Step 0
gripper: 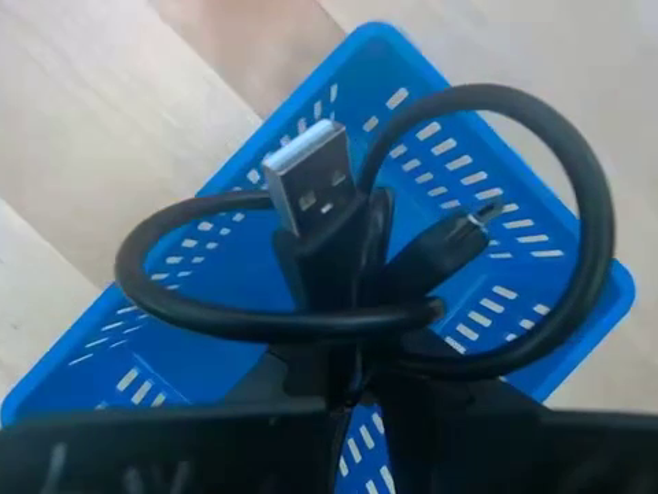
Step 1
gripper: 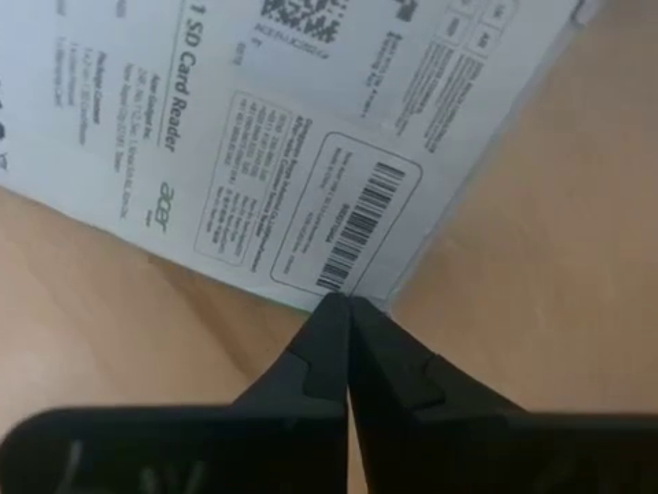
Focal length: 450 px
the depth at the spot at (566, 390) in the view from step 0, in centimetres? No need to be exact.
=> 20
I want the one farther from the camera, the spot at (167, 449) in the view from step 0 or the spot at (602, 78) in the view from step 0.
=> spot at (602, 78) in the view from step 0
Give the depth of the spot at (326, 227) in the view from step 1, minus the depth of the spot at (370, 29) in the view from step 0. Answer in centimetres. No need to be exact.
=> -3
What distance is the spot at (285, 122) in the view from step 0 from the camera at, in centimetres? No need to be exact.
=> 12
